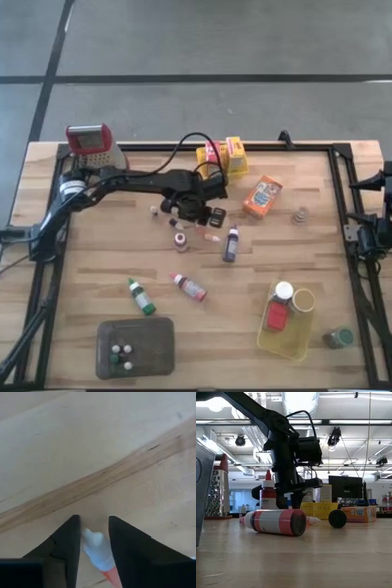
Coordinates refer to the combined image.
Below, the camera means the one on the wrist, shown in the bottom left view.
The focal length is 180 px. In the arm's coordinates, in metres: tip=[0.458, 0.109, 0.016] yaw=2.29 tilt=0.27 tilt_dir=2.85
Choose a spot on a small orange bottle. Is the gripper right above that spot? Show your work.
Small orange bottle: pixel (97, 555)
Going straight down, the gripper lands at: (95, 522)
Error right in the image ≈ -0.002 m
Error up in the image ≈ -0.017 m
Image right, in the arm's axes = (cos(yaw), sin(yaw)) = (cos(2.29), sin(2.29)) = (-0.659, 0.752)
Image up, in the arm's axes = (-sin(yaw), cos(yaw)) = (-0.752, -0.659)
Move = error right · image right + error up · image up = -0.002 · (-0.659, 0.752) + (-0.017) · (-0.752, -0.659) = (0.014, 0.010) m
Target = tip + move = (0.458, 0.109) + (0.014, 0.010) = (0.472, 0.119) m
Length of the move = √(0.014² + 0.010²) = 0.017 m
Lined up (within 0.02 m)? 0.017 < 0.02, so yes
